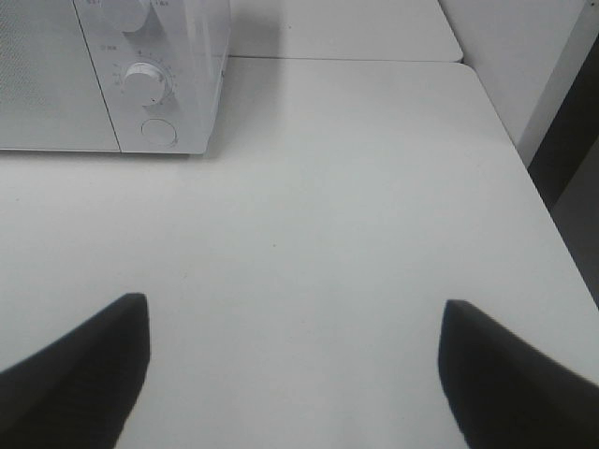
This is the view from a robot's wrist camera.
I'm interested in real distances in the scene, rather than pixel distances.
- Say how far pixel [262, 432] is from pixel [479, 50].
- approx. 592 millimeters
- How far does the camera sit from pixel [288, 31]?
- approx. 756 millimeters
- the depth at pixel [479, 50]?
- approx. 679 millimeters
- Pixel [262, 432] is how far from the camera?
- approx. 330 millimeters
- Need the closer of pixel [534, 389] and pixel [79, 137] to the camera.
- pixel [534, 389]
